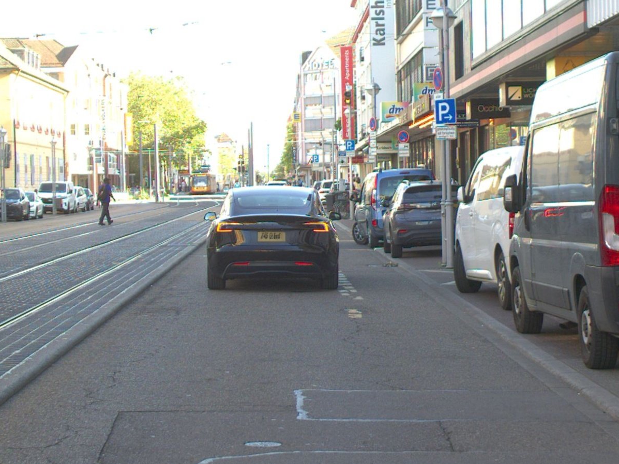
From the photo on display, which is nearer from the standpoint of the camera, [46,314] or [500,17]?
[46,314]

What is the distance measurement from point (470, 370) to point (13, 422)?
14.8 ft

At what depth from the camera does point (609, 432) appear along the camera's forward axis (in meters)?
10.9

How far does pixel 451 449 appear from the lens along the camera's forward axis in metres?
10.2

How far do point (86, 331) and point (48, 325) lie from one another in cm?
89

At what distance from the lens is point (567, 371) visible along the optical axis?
14.1m

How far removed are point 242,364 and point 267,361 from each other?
0.35 meters

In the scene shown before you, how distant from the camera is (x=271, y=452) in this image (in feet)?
32.7

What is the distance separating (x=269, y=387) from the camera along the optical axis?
12940mm

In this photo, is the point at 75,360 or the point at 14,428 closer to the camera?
the point at 14,428

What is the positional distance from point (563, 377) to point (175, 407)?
11.4 ft

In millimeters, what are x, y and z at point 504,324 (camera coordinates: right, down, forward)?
(2025, 952, 18452)

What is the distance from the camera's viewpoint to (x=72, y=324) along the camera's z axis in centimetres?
1743

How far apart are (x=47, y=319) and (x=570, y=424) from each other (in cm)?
833

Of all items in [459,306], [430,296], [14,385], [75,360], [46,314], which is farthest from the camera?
[430,296]

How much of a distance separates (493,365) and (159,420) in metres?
4.20

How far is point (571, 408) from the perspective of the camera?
11975 millimetres

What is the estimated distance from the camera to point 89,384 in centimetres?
1324

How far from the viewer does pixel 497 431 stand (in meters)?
10.9

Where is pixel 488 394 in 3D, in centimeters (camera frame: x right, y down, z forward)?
(128, 115, 1268)

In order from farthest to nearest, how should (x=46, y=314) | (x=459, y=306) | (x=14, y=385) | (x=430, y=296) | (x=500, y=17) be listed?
(x=500, y=17) → (x=430, y=296) → (x=459, y=306) → (x=46, y=314) → (x=14, y=385)

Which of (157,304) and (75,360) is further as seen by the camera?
(157,304)

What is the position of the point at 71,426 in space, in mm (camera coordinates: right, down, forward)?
(-1483, 1205, 11024)
